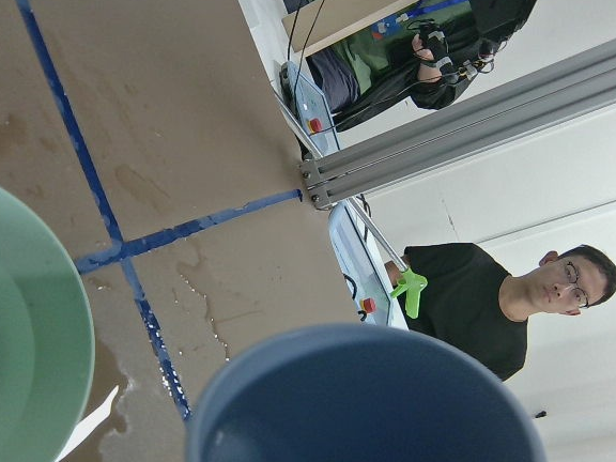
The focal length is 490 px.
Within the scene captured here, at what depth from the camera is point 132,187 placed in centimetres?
33.4

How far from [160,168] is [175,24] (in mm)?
184

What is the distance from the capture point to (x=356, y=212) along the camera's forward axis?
3.552ft

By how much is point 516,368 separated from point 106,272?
1.560m

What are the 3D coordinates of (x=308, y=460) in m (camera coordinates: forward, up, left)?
(0.197, -0.091, 0.000)

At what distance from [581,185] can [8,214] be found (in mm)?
2543

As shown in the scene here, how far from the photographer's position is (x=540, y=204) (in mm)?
2378

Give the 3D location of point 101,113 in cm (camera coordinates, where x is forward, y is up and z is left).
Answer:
(32.8, 7.8, 13.9)

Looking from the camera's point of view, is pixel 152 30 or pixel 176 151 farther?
pixel 152 30

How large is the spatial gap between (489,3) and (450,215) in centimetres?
149.0

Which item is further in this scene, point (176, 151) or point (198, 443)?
point (176, 151)

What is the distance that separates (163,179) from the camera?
37.0cm

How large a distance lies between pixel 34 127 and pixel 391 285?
1081 millimetres

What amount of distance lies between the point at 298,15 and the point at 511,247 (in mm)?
1709

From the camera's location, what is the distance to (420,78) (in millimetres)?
1619

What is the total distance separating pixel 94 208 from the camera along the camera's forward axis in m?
0.296

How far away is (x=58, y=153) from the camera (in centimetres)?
28.3

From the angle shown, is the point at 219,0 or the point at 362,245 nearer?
the point at 219,0

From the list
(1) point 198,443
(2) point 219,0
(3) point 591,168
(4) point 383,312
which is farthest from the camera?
(3) point 591,168

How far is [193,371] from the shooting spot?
0.329 metres

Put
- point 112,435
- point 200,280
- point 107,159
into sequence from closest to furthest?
point 112,435, point 107,159, point 200,280

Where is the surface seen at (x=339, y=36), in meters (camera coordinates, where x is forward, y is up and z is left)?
(1.271, 0.502, -0.081)

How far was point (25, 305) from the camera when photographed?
208 millimetres
